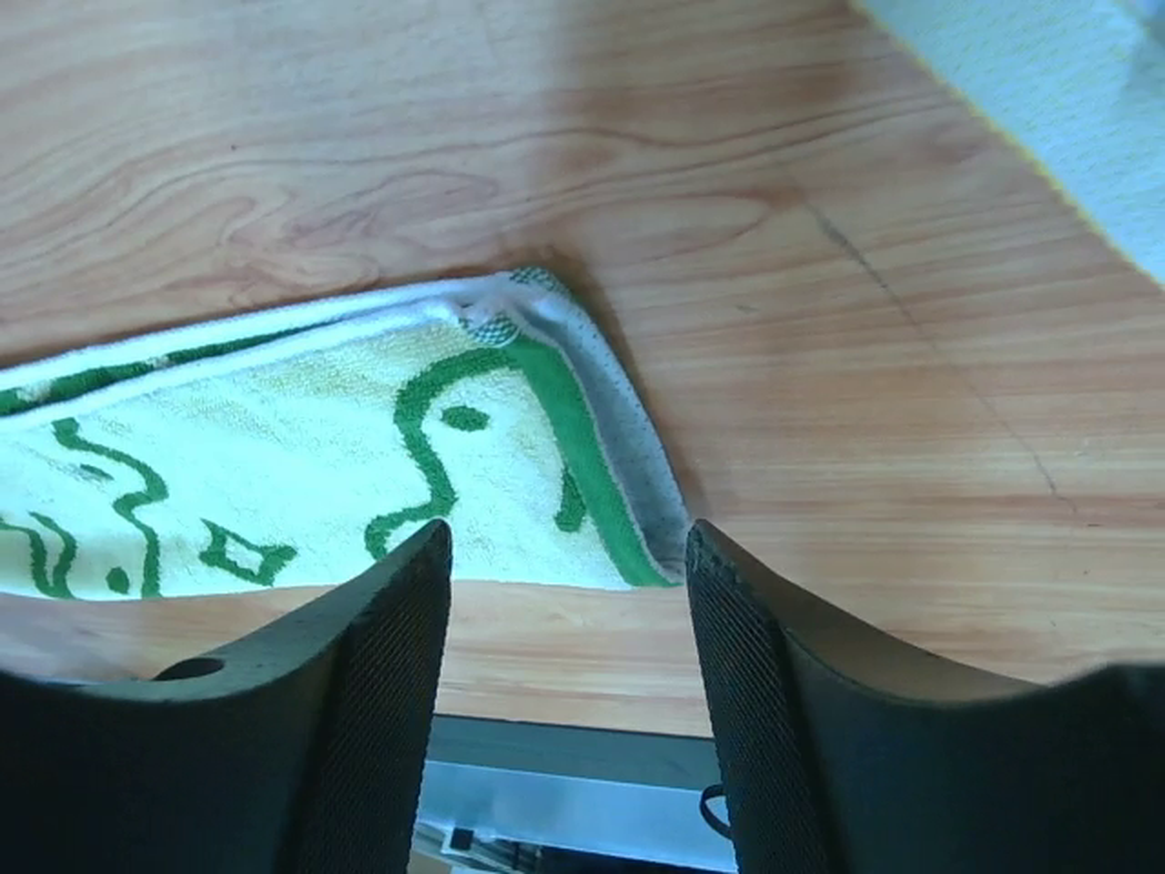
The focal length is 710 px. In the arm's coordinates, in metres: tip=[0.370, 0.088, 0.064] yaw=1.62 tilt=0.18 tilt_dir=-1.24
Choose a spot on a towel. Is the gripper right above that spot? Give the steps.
Towel: pixel (257, 450)
Where the gripper would land: (594, 406)
Gap right in the picture: about -0.109 m
Gap up in the picture: about -0.049 m
Picture right, in the arm's axes = (cos(yaw), sin(yaw)) = (cos(1.62), sin(1.62)) = (-0.049, 0.999)
Picture up, in the arm's axes = (-sin(yaw), cos(yaw)) = (-0.999, -0.049)
Move = gap right * picture right + gap up * picture up = -0.109 * (-0.049, 0.999) + (-0.049) * (-0.999, -0.049) = (0.054, -0.106) m
New position = tip + move = (0.370, 0.088) + (0.054, -0.106) = (0.424, -0.018) m
Distance to move = sqrt(0.054^2 + (-0.106)^2) = 0.119 m
Lined up (within 0.02 m)? 0.119 >= 0.02, so no
